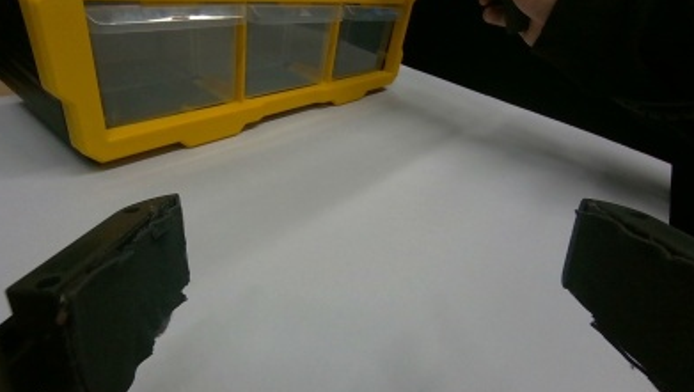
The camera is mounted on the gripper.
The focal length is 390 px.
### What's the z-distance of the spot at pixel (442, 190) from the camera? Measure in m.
I'd say 0.331 meters.

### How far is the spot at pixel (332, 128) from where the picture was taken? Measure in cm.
The spot at pixel (332, 128) sits about 39.2 centimeters away.

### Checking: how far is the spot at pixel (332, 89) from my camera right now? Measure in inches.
It's about 16.8 inches away.

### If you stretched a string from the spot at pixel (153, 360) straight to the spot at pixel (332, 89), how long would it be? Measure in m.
About 0.333 meters, straight-line.

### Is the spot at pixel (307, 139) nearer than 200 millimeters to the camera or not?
No

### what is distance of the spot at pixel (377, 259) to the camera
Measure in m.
It's roughly 0.243 meters from the lens.

